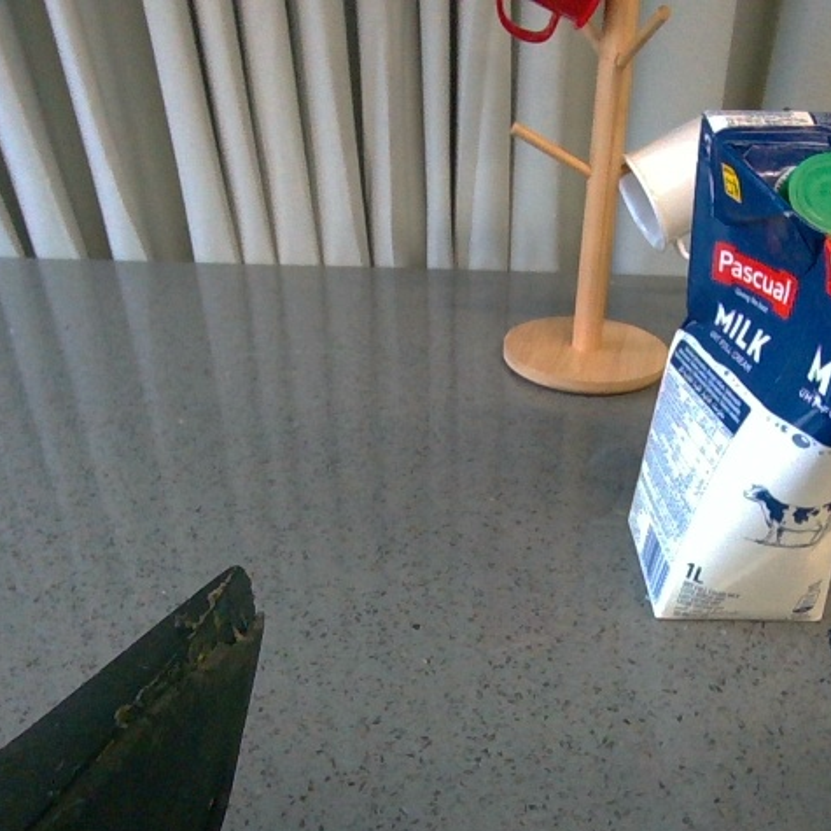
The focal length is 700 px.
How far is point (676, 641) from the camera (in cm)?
29.5
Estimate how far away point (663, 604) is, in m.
0.302
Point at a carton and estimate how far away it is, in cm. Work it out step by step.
Pixel: (739, 506)
Endpoints: (726, 616), (818, 114)
Span in the image = √((818 − 726)² + (616 − 114)²) = 510 px
Physical span ≈ 19.9 cm
Depth = focal length × physical span ÷ span in the image = 700 × 19.9 ÷ 510 = 27.3 cm
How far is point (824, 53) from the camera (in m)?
0.620
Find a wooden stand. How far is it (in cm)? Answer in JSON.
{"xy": [583, 354], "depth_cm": 52.2}
